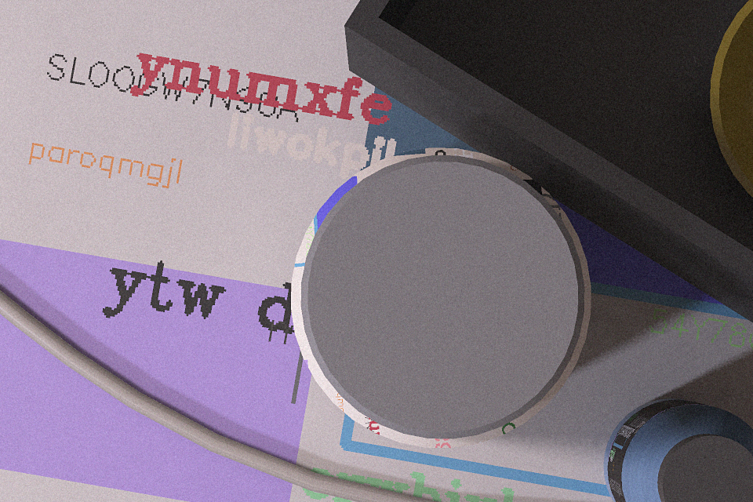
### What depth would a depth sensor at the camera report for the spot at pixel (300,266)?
The camera is separated from the spot at pixel (300,266) by 68.0 cm.

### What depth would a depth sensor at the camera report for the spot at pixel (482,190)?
The camera is separated from the spot at pixel (482,190) by 66.3 cm.

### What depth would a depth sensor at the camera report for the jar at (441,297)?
The camera is separated from the jar at (441,297) by 66.2 cm.

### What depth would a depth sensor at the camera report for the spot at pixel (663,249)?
The camera is separated from the spot at pixel (663,249) by 75.0 cm.

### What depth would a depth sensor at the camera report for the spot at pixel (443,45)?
The camera is separated from the spot at pixel (443,45) by 80.3 cm.

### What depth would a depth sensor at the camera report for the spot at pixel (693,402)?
The camera is separated from the spot at pixel (693,402) by 75.8 cm.

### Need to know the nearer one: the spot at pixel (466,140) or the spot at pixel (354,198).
Of the spot at pixel (466,140) and the spot at pixel (354,198), the camera is closer to the spot at pixel (354,198).

